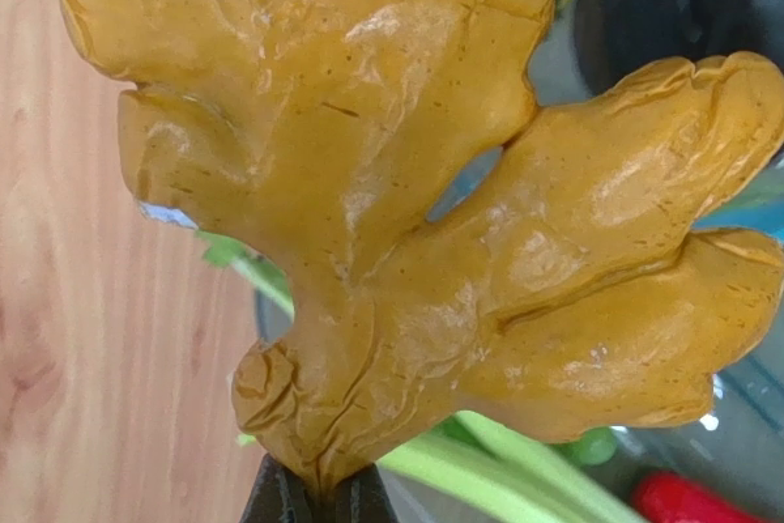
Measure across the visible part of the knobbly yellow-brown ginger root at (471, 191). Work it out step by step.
Physical size ≈ 8.4 cm
Endpoints: (131, 191), (737, 191)
Size in pixels = 737 - 131 = 606 px
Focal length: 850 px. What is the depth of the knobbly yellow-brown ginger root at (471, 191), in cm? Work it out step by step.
Distance = focal length × physical size / size in pixels = 850 × 8.4 / 606 = 11.8 cm
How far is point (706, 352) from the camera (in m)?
0.124
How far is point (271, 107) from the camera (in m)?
0.111
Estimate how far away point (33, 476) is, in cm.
49.2
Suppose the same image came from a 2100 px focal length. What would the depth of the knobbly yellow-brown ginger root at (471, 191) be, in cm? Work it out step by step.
Distance = focal length × physical size / size in pixels = 2100 × 8.4 / 606 = 29.1 cm
